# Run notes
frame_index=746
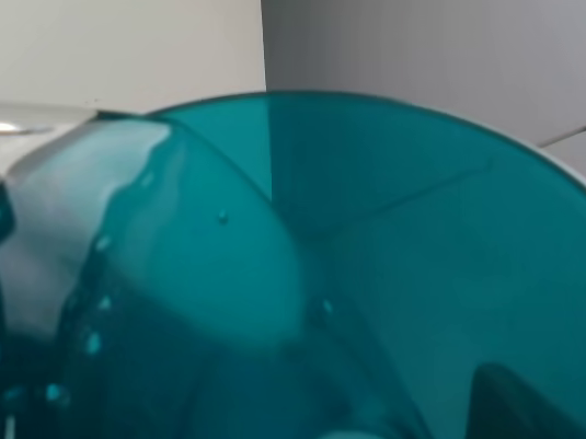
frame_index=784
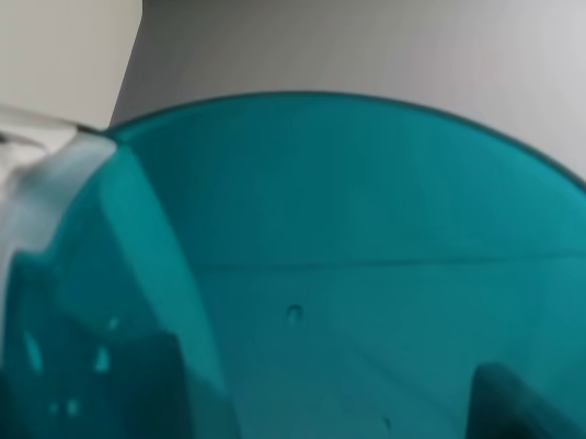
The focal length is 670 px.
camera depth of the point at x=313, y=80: 57.4 centimetres
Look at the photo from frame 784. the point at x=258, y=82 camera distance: 58.2 centimetres
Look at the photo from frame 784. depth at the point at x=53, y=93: 38.0 centimetres
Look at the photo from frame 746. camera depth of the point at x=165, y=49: 37.3 centimetres
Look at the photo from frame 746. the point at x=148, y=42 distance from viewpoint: 36.0 centimetres
